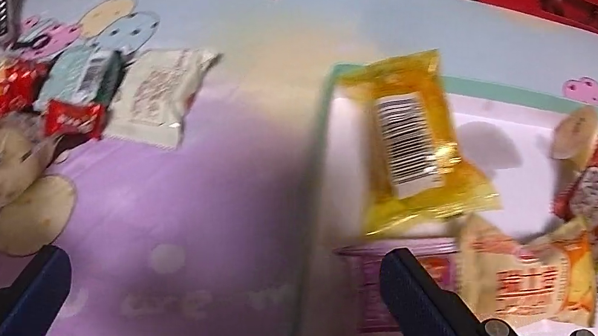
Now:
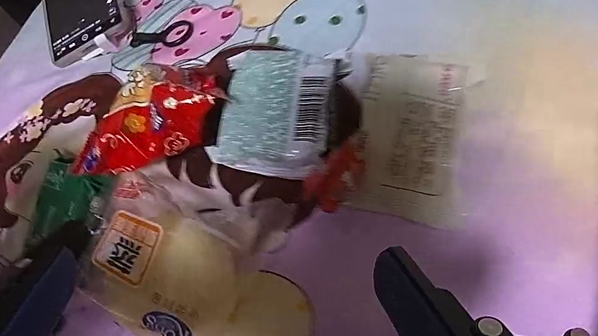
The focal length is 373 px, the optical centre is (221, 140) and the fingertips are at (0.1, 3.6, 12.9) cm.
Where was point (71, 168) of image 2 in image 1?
out of view
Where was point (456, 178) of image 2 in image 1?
[176, 114]
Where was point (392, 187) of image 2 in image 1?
[134, 121]
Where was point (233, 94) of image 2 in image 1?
[53, 71]
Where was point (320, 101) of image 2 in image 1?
[97, 70]
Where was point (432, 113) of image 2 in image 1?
[166, 77]
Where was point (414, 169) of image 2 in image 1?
[147, 108]
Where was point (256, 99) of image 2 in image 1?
[64, 72]
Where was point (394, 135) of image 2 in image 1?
[138, 90]
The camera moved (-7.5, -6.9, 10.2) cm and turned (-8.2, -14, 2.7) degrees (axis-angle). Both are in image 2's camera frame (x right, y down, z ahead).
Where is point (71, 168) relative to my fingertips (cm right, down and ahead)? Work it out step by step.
In image 1: out of view, so can't triangulate
Estimated depth ≈ 19.8 cm
Right of the camera ≈ -8.5 cm
Down from the camera ≈ 1.6 cm
Offset = (right, down, depth) - fingertips = (-8.5, 1.6, 19.8) - (0.1, 3.6, 12.9) = (-8.6, -2.0, 6.9) cm
Would the fingertips close on that exact spot? no
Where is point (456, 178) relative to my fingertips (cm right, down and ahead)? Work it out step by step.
In image 1: (176, 114)
Lens distortion: too large to triangulate
Estimated depth ≈ 13.6 cm
Right of the camera ≈ 10.1 cm
Down from the camera ≈ 1.6 cm
Offset = (right, down, depth) - fingertips = (10.1, 1.6, 13.6) - (0.1, 3.6, 12.9) = (10.0, -2.0, 0.7) cm
Would the fingertips close on that exact spot? no
